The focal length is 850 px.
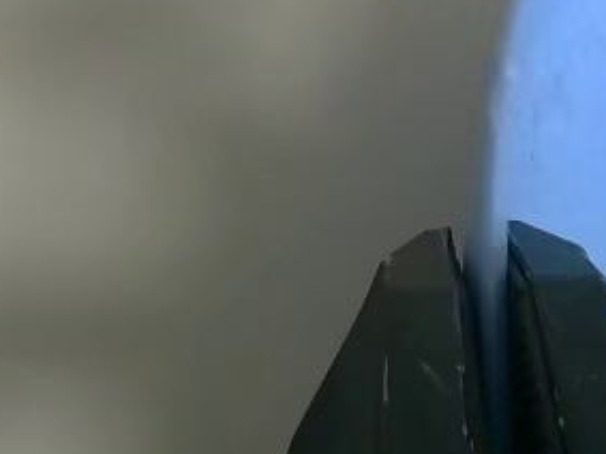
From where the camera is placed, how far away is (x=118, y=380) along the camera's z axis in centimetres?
10.9

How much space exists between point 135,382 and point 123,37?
0.05 metres

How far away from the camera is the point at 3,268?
11.4 centimetres

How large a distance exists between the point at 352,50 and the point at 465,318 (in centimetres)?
6.5

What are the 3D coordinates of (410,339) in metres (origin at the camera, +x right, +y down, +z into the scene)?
(0.009, 0.010, 0.073)

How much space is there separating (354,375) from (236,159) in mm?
58

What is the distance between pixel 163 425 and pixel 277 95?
5.0 centimetres

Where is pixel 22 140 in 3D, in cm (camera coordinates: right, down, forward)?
(-3.8, -1.2, 12.1)

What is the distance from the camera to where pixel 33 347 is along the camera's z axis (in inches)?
4.34

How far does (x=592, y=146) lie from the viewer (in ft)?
0.39

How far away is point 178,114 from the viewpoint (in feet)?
0.41

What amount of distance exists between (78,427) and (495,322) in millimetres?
54

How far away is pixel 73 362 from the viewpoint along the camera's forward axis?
11.0 centimetres

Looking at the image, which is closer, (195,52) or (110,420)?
(110,420)

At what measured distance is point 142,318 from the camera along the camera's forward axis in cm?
11.3

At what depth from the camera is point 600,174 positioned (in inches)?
4.60

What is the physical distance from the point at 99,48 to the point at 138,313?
4.1 cm

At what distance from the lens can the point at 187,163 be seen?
12.2cm

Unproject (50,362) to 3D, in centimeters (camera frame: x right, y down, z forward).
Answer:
(-3.1, 1.7, 11.0)
